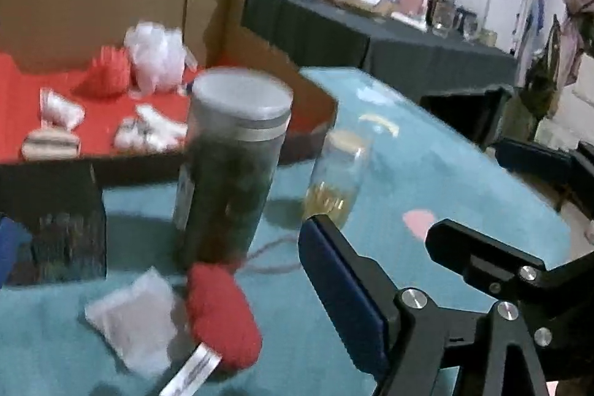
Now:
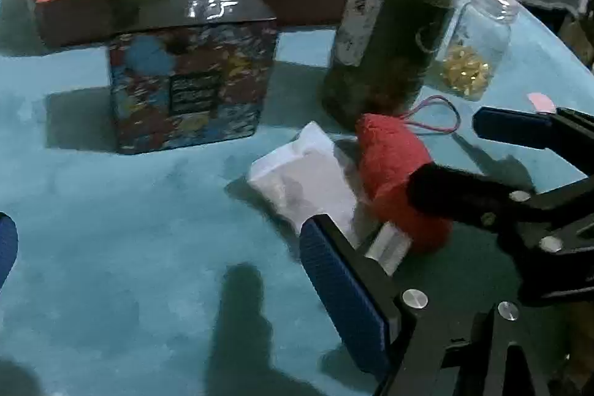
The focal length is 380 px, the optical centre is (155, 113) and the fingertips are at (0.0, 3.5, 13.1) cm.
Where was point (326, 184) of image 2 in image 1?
[150, 319]
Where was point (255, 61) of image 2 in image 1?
[91, 235]
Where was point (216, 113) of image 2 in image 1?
[70, 265]
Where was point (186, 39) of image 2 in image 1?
[37, 222]
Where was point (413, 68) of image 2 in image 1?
[228, 230]
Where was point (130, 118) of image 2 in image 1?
[8, 265]
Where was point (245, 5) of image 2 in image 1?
[82, 197]
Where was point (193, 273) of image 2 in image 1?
[46, 373]
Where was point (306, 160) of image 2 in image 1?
[138, 300]
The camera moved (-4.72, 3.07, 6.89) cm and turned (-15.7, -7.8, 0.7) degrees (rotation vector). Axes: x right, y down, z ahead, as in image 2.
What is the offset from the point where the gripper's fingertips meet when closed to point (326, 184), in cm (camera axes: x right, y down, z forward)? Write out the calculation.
Same point in image 1: (150, 319)
Lens distortion: too large to triangulate
Depth by eye ≈ 14.8 cm
Right of the camera ≈ 7.2 cm
Down from the camera ≈ 3.0 cm
Offset = (right, down, depth) - fingertips = (7.2, 3.0, 14.8) - (0.0, 3.5, 13.1) = (7.2, -0.5, 1.7) cm
Between the fingers? no
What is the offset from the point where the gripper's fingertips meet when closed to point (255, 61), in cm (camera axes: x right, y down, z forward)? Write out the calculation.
Same point in image 1: (91, 235)
Lens distortion: small
With the camera's turn undone = (91, 235) rotated by (15.7, 7.8, -0.7) degrees = (146, 126)
Parallax in x = 146 - 255 = -109 px
Pixels from centre = 146 - 155 = -9 px
Depth = (focal length · move right - pixels from centre · move ahead) / parallax = (380 · (-4.72) - (-9) · 6.89) / (-109) = (-1793.6 - (-62.01)) / (-109) = -1731.59 / (-109) = 15.9 cm
Right of the camera ≈ 4.3 cm
Down from the camera ≈ -2.3 cm
Offset = (right, down, depth) - fingertips = (4.3, -2.3, 15.9) - (0.0, 3.5, 13.1) = (4.3, -5.8, 2.8) cm
Between the fingers? no
